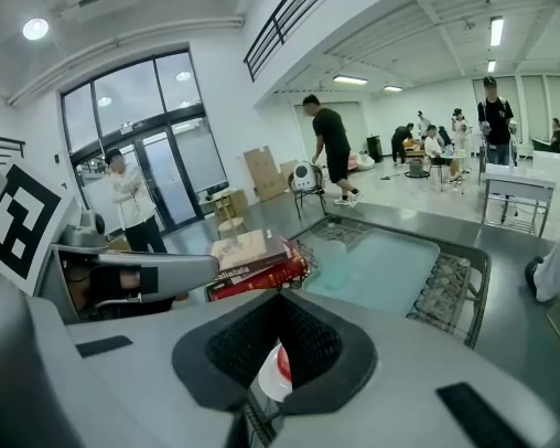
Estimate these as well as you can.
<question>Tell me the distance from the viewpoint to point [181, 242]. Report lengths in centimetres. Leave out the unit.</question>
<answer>306.4</answer>
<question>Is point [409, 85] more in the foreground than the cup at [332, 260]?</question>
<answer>No.</answer>
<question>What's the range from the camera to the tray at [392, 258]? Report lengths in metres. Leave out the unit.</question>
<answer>0.401</answer>
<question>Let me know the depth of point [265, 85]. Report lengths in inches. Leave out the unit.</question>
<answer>112.7</answer>
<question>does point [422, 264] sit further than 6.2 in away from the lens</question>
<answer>Yes.</answer>
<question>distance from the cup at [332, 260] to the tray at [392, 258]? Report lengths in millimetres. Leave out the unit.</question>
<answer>191</answer>
